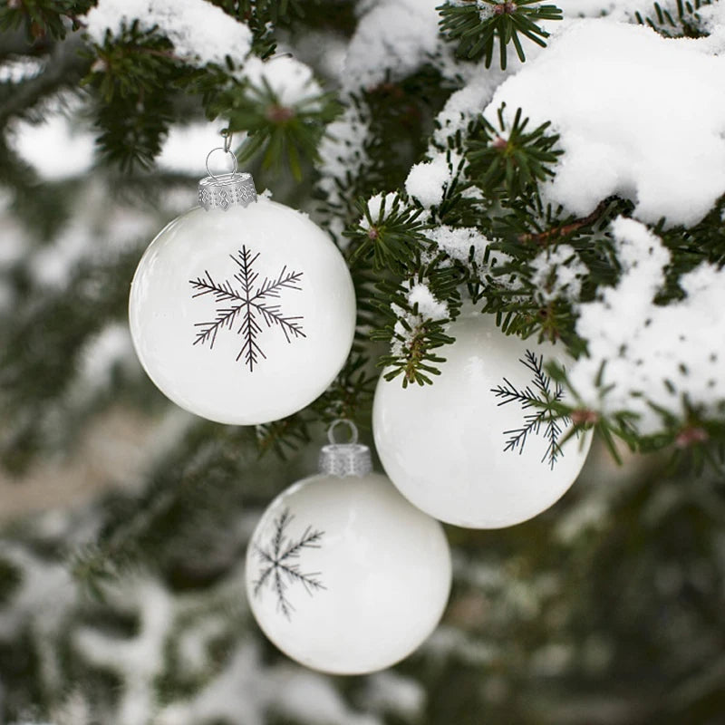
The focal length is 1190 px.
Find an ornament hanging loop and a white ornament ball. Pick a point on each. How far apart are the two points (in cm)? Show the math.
Ornament hanging loop: at (226, 182), depth ≈ 37.5 cm
White ornament ball: at (243, 312), depth ≈ 36.4 cm
Difference in the image plane ≈ 4.2 cm
Depth difference = 37.5 - 36.4 = 1.1 cm
Distance = √(difference in the image plane² + depth difference²) = √(4.2² + 1.1²) = 4.3 cm
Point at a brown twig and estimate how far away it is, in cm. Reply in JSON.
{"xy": [565, 227], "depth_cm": 35.1}
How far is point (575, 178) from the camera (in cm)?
35.0
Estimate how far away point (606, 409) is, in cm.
31.1
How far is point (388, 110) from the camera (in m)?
0.46
